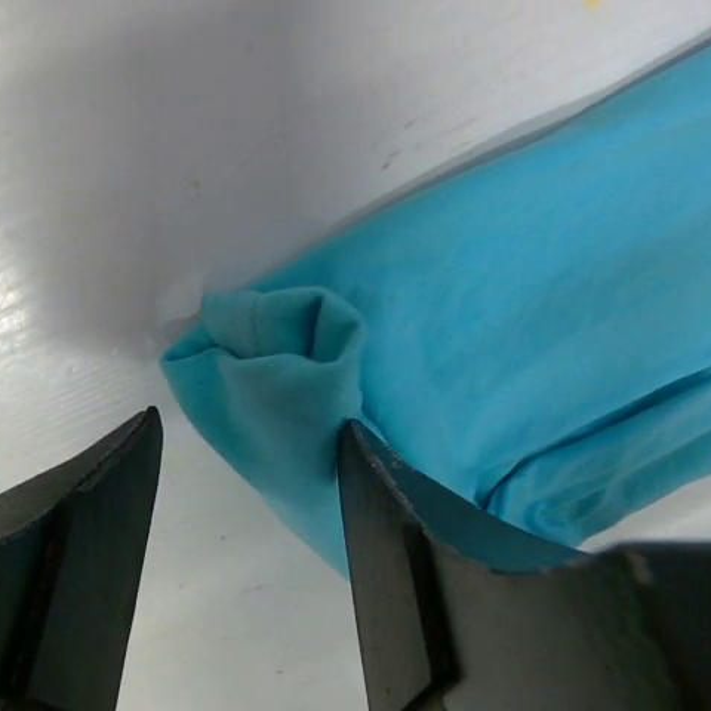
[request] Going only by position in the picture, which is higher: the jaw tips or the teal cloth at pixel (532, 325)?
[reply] The teal cloth at pixel (532, 325)
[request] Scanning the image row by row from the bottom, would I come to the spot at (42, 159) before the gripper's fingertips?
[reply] No
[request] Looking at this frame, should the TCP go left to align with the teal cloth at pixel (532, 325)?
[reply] No
